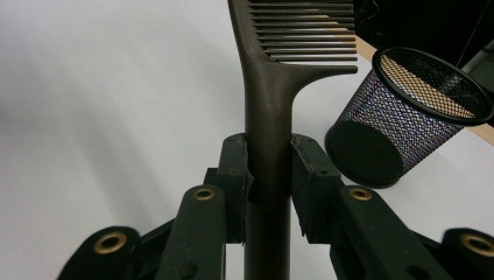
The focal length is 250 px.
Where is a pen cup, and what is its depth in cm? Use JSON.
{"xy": [380, 149], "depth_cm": 20.6}
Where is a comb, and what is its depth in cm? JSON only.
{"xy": [294, 35], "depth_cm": 8.3}
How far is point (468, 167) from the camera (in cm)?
28.2
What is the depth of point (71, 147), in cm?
20.4
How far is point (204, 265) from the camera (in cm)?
4.3
